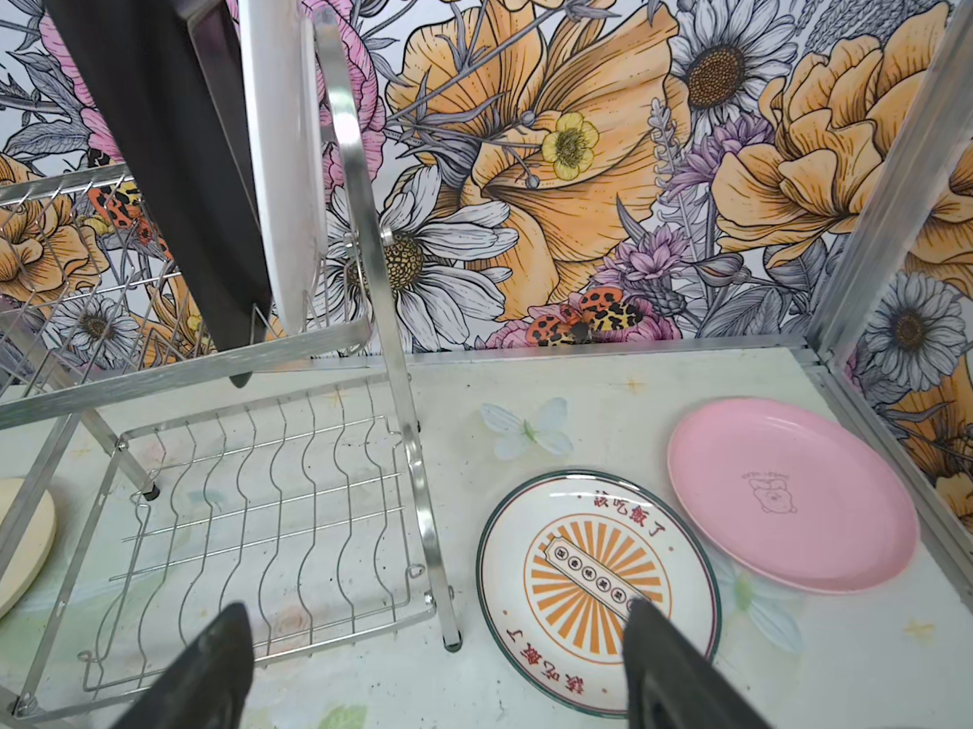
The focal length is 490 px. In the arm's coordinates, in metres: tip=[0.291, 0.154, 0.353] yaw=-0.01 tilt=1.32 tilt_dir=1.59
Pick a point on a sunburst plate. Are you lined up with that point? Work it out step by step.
Sunburst plate: pixel (590, 582)
Going straight down, the gripper lands: below the picture
Gap right in the picture ~ 0.102 m
Gap up in the picture ~ 0.160 m
Picture right, in the arm's axes = (cos(yaw), sin(yaw)) = (cos(-0.01), sin(-0.01)) = (1.000, -0.010)
Picture up, in the arm's axes = (-sin(yaw), cos(yaw)) = (0.010, 1.000)
Move = gap right * picture right + gap up * picture up = 0.102 * (1.000, -0.010) + 0.160 * (0.010, 1.000) = (0.104, 0.159) m
New position = tip + move = (0.291, 0.154) + (0.104, 0.159) = (0.395, 0.313) m
Distance to move = sqrt(0.104**2 + 0.159**2) = 0.190 m
Lined up (within 0.02 m)? 0.190 >= 0.02, so no
